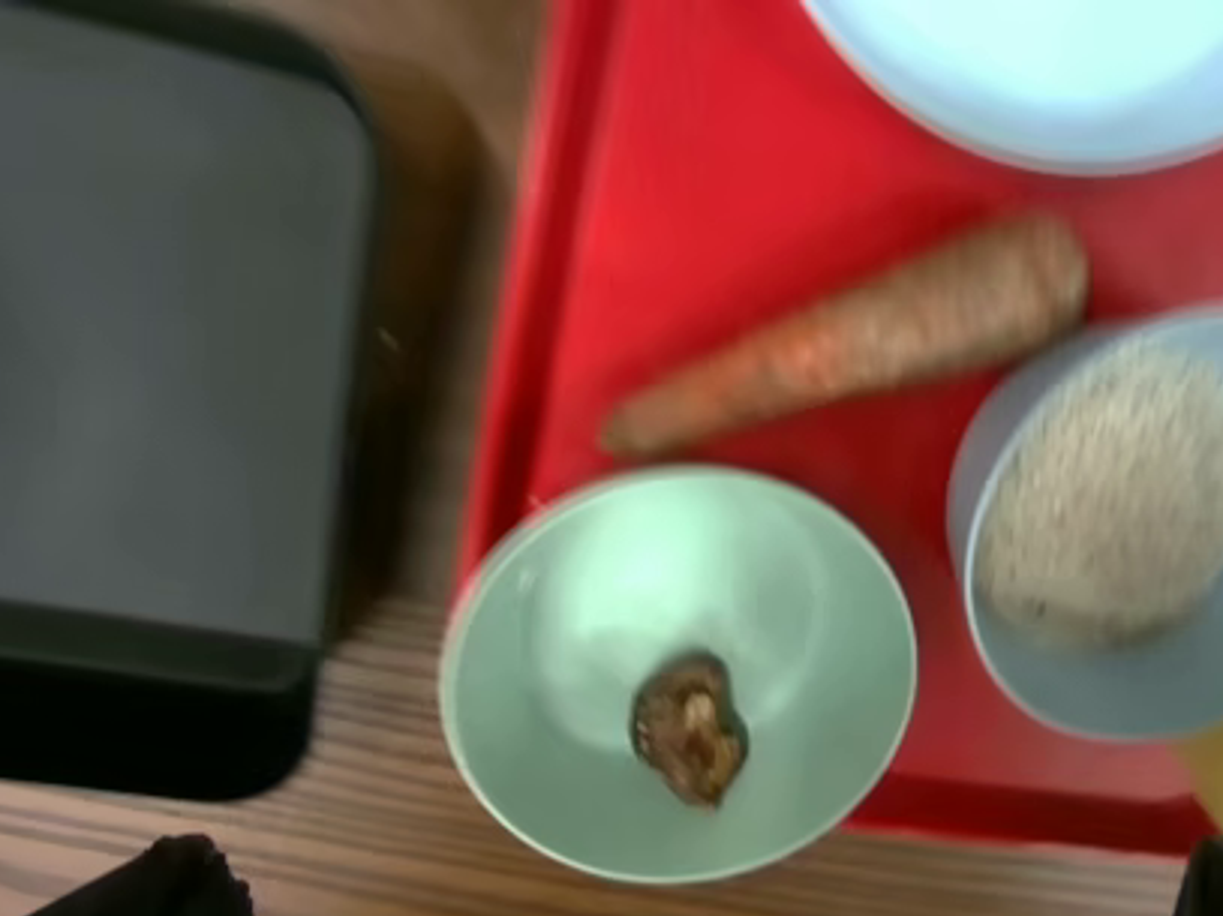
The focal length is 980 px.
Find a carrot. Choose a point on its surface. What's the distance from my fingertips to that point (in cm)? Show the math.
Where the fingertips would meet: at (700, 889), depth ≈ 9.5 cm
Carrot: at (966, 304), depth ≈ 23.1 cm
Forward = object depth - fingertip depth = 23.1 - 9.5 = 13.6 cm
Right of the fingertips ≈ 6.2 cm
Down from the fingertips ≈ -9.1 cm
Total distance = sqrt(forward^2 + right^2 + down^2) = sqrt(13.6^2 + 6.2^2 + (-9.1)^2) = 17.5 cm
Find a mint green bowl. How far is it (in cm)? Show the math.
Position in the image: (692, 557)
Edge pixels: (443, 675), (914, 675)
Apparent span = 914 - 443 = 471 px
True span ≈ 11.9 cm
Distance = focal length * true span / apparent span = 980 * 11.9 / 471 = 24.8 cm
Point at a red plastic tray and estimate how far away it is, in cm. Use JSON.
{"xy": [731, 181], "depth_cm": 24.3}
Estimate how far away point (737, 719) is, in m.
0.287
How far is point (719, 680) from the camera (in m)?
0.283
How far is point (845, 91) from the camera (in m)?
0.238
